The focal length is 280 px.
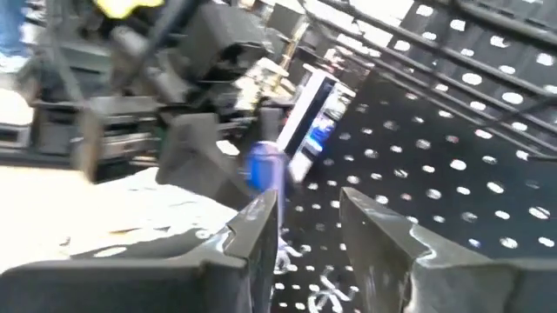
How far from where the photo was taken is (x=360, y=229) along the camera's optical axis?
0.280 feet

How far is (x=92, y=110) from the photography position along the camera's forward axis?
5.71 inches

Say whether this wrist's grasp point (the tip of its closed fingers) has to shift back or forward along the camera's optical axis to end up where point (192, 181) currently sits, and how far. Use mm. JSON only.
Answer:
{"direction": "forward", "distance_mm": 85}

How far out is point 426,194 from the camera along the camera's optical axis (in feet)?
0.778

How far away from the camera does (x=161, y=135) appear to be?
0.180 meters

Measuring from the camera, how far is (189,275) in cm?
3.4

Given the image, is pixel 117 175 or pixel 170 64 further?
pixel 170 64

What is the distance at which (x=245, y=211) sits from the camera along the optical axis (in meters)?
0.083

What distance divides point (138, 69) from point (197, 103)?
0.058 meters

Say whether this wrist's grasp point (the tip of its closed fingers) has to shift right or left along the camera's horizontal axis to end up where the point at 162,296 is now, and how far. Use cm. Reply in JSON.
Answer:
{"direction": "left", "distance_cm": 2.5}

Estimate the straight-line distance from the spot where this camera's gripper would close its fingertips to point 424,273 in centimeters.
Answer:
5.7

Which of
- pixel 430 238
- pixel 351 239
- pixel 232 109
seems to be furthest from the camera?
pixel 232 109

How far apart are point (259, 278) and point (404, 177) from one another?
0.674ft

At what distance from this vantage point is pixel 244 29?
7.65 inches

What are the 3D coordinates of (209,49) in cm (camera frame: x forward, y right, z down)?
(18.4, -4.3, -7.0)

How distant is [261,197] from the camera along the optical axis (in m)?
0.095

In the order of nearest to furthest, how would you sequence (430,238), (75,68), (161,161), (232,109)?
(430,238)
(161,161)
(232,109)
(75,68)

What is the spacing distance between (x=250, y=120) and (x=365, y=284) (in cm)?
17.6

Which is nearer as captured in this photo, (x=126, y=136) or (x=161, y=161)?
(x=126, y=136)

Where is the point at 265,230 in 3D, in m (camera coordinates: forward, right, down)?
(0.078, -0.003, 0.020)

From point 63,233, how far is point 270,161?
0.829 feet

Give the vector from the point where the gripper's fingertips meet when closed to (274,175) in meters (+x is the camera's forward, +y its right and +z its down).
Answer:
(0.088, -0.011, -0.006)

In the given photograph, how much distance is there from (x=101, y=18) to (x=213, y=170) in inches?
7.19

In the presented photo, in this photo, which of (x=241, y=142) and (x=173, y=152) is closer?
(x=173, y=152)

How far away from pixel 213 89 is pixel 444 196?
0.203 m

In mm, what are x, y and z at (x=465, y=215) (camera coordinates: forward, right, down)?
(222, 150, 47)

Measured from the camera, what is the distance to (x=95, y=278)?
3.5 centimetres
